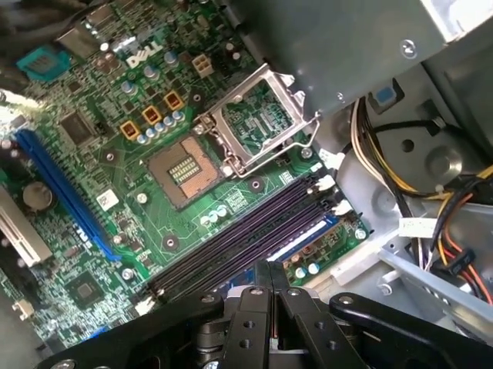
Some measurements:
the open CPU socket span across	1.6 inches.
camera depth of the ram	7.7 inches.
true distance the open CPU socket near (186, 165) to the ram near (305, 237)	3.8 inches.
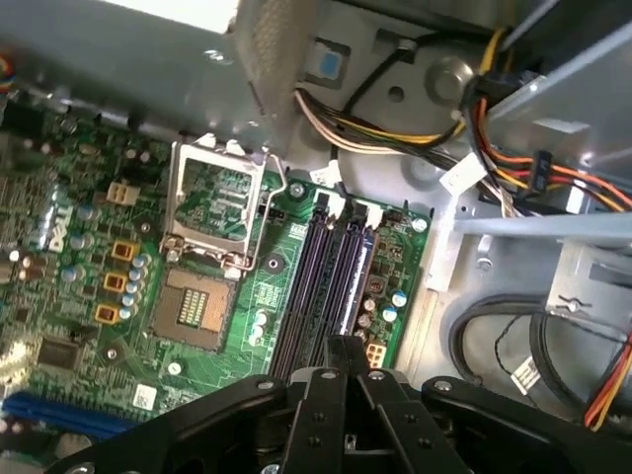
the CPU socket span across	1.6 inches.
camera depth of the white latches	8.1 inches.
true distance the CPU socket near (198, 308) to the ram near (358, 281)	3.6 inches.
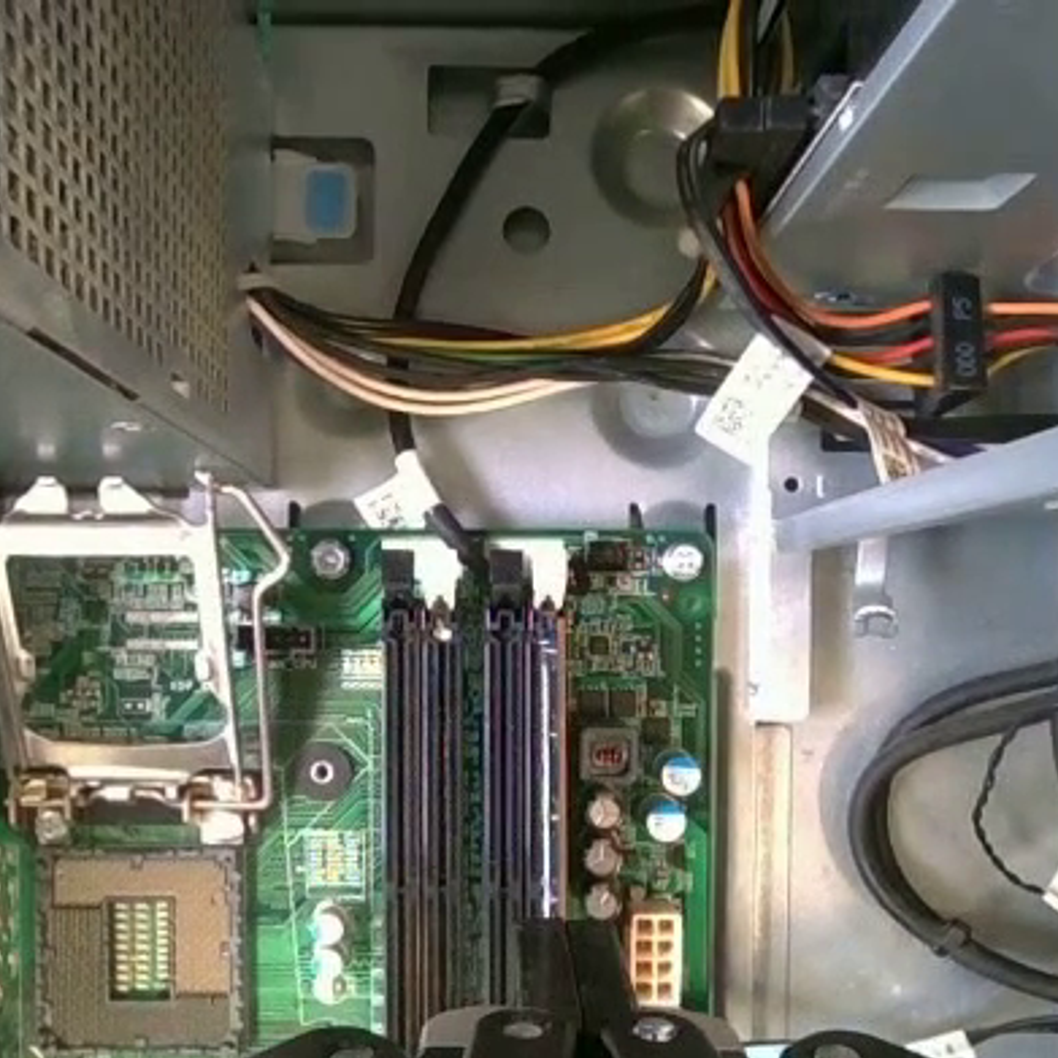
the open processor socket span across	1.6 inches.
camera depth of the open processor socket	8.7 inches.
